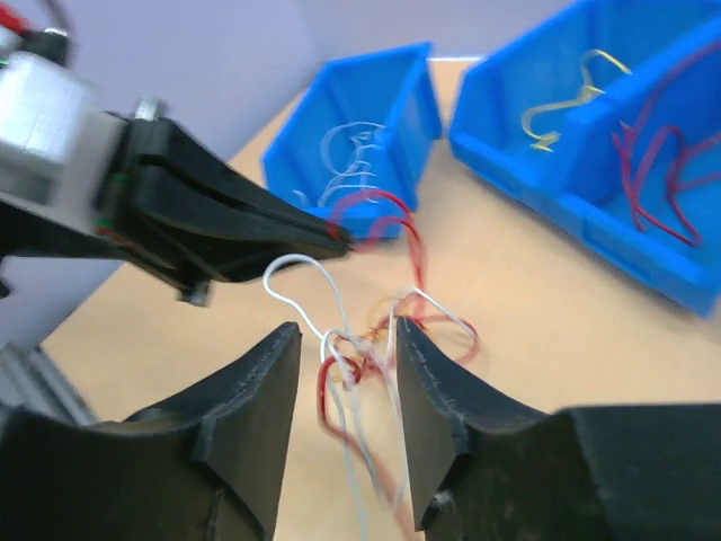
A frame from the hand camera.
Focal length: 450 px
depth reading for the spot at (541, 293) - 396 millimeters
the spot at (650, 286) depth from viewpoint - 364 millimeters
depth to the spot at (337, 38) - 831 millimeters
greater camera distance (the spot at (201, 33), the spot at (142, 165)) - the spot at (201, 33)
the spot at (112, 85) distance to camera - 636 millimeters
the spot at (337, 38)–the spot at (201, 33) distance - 251 millimeters
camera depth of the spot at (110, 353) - 543 millimeters
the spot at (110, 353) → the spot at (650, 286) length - 583 millimeters
